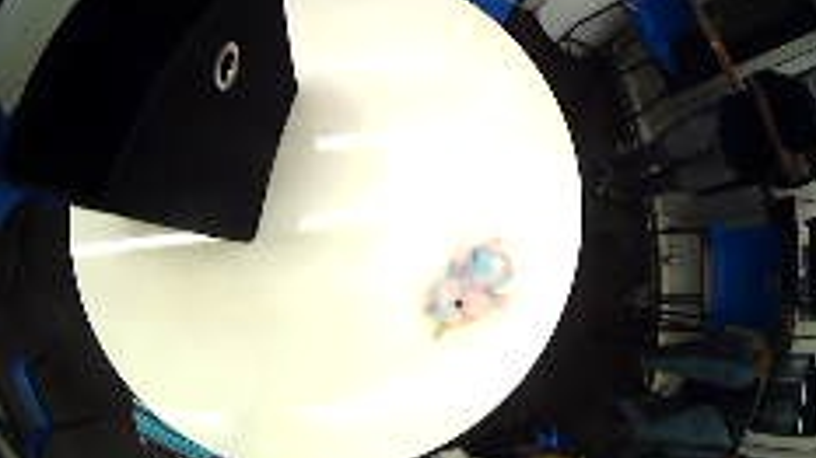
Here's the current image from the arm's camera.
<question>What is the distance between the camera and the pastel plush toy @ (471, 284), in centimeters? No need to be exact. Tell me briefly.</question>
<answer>The pastel plush toy @ (471, 284) appears at a camera distance of 38 cm.</answer>
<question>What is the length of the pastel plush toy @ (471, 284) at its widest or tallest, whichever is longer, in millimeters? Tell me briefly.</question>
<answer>Judging from the image, the pastel plush toy @ (471, 284) is about 141 mm long.</answer>
